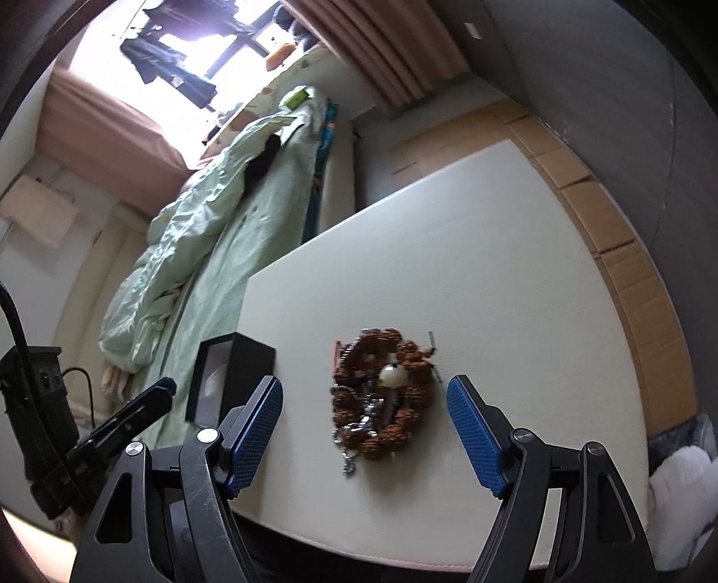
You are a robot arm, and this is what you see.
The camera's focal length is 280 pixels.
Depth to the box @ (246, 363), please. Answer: I'd estimate 0.278 m.
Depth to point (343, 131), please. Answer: I'd estimate 1.191 m.
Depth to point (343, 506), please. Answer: I'd estimate 0.181 m.
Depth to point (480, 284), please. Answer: I'd estimate 0.193 m.
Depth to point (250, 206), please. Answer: I'd estimate 0.649 m.
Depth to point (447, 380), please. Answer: I'd estimate 0.181 m.
